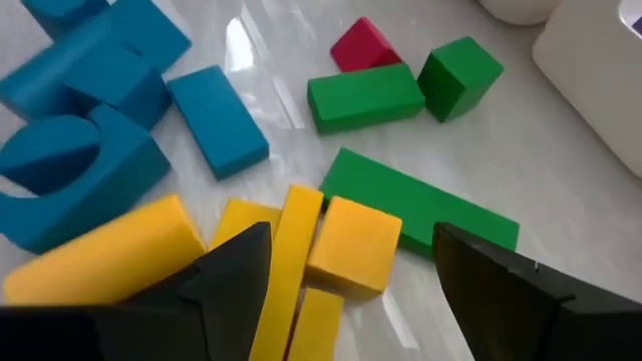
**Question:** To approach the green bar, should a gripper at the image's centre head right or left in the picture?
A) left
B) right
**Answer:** B

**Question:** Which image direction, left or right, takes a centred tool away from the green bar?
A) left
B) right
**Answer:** A

